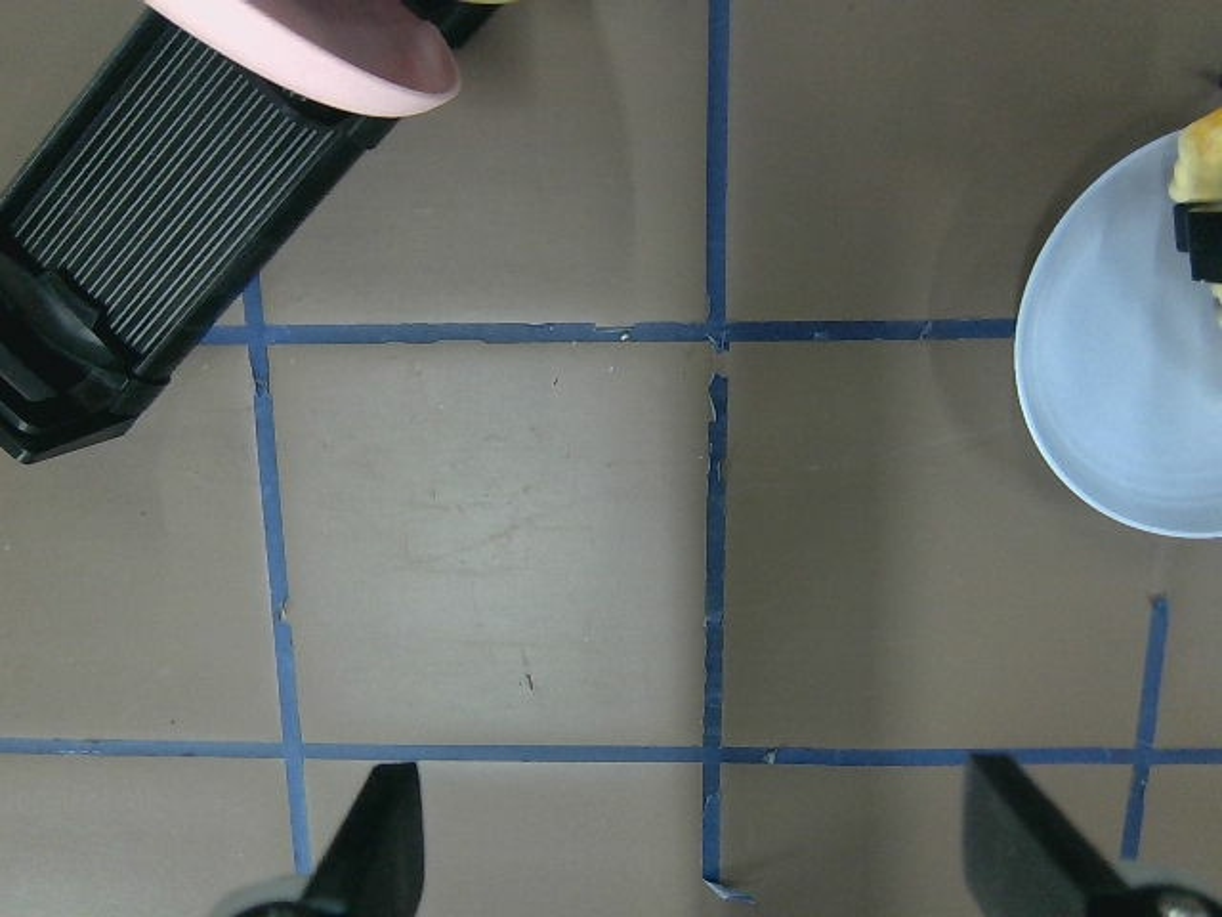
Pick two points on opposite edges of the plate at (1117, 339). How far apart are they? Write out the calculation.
True span ≈ 17.3 cm
Edge pixels: (1118, 163), (1118, 520)
Apparent span = 520 - 163 = 357 px
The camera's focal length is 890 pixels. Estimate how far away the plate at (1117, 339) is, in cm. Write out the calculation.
Depth = focal length * true span / apparent span = 890 * 17.3 / 357 = 43.1 cm
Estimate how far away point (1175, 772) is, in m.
0.495
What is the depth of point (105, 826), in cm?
52.5
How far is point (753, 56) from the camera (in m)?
0.424
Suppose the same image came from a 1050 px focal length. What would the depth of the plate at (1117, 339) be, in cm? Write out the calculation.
Depth = focal length * true span / apparent span = 1050 * 17.3 / 357 = 50.9 cm
